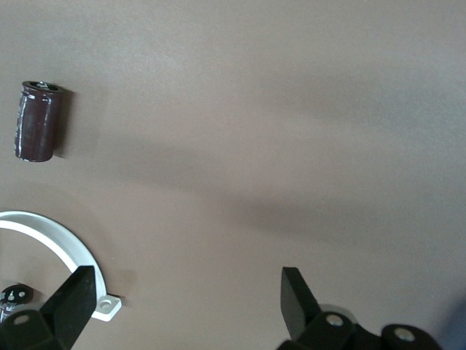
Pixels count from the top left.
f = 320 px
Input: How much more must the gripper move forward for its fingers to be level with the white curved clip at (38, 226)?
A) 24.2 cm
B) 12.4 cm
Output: B
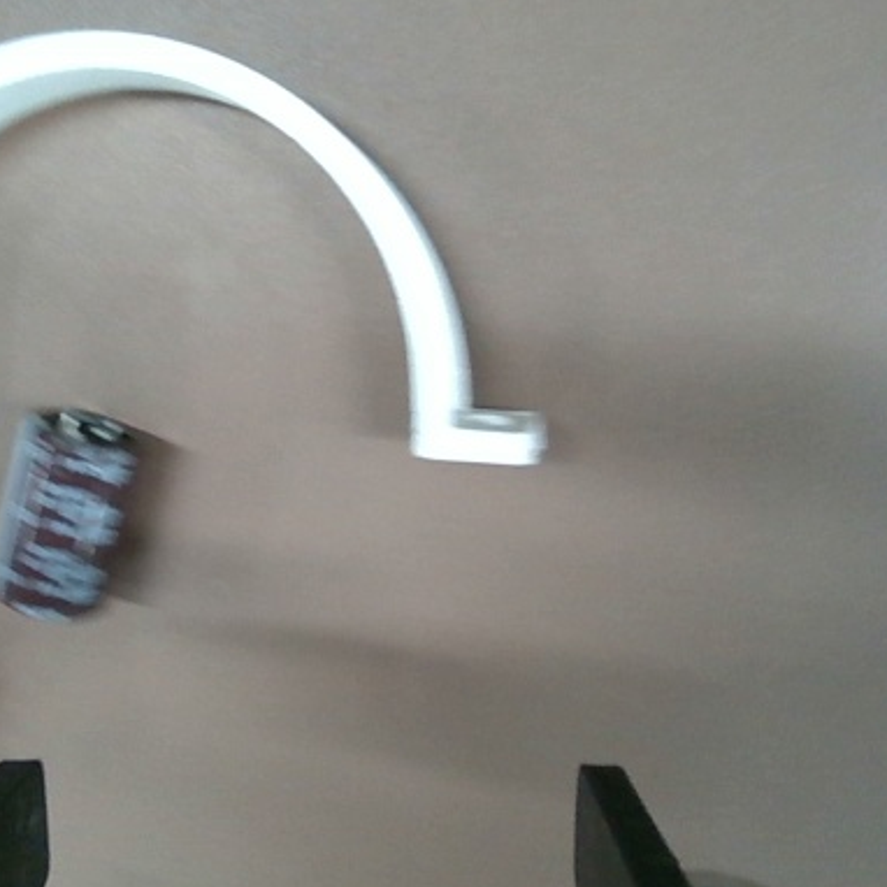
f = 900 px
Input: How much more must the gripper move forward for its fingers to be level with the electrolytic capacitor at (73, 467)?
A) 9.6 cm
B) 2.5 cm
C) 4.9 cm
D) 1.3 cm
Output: C
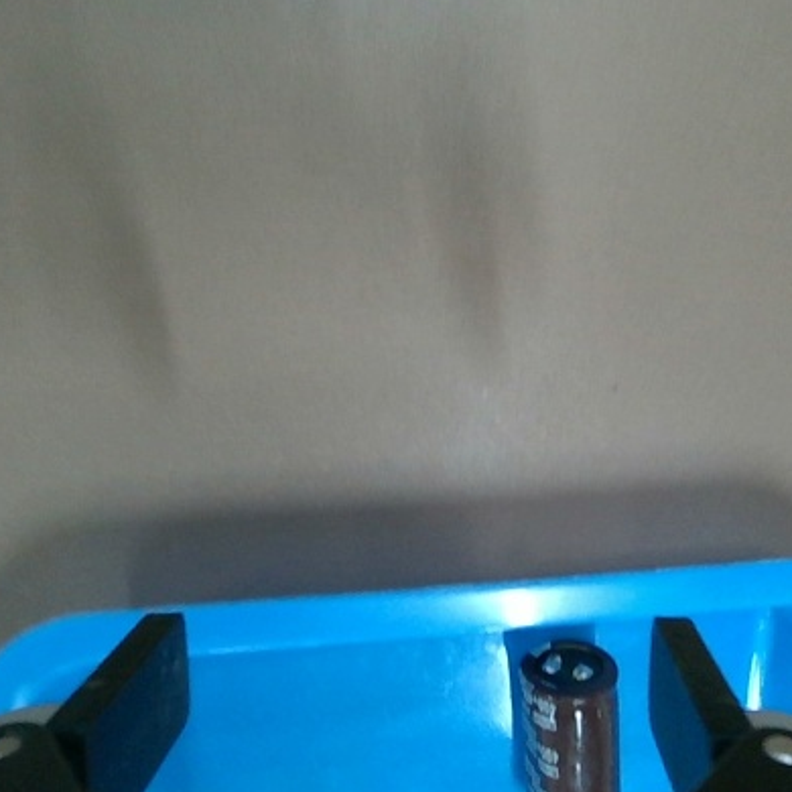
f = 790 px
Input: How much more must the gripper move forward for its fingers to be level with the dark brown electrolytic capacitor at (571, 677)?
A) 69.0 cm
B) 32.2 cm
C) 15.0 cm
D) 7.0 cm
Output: D
